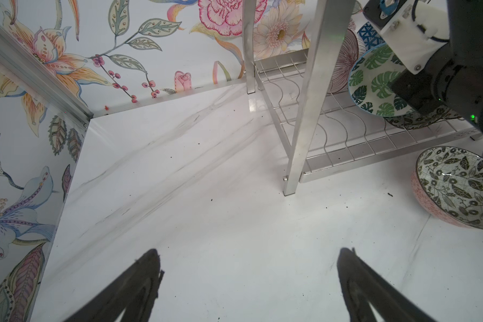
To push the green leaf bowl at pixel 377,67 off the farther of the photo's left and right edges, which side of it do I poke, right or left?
right
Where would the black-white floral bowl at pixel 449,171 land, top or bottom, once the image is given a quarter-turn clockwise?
bottom
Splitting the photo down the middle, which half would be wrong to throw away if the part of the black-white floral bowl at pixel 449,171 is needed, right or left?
right
